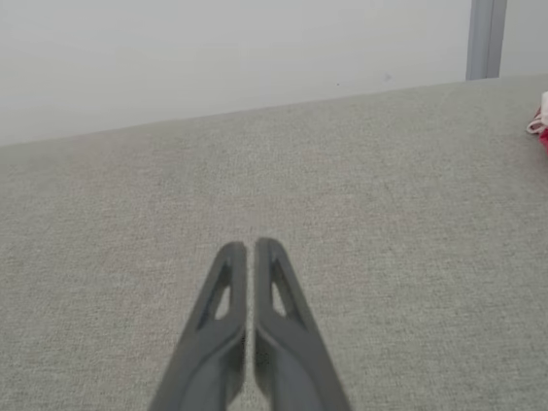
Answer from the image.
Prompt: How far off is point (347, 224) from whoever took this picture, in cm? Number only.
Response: 28.9

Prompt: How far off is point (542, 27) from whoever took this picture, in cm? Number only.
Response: 69.0

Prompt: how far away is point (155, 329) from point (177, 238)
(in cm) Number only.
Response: 6.7

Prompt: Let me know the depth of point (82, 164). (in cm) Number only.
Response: 39.8

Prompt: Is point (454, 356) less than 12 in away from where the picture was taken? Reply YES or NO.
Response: YES

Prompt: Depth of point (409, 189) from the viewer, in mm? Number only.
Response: 310

